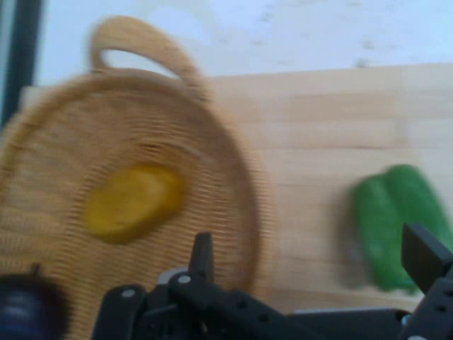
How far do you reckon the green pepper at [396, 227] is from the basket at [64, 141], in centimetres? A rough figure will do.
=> 30 centimetres.
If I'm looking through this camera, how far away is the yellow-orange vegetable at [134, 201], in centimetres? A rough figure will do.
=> 35 centimetres.
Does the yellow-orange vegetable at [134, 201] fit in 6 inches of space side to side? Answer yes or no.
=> Yes.
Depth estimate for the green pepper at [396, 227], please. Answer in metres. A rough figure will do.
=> 0.29 metres.
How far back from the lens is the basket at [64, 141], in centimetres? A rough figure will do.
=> 41 centimetres.
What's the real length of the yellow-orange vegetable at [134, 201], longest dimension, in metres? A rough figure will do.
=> 0.09 metres.
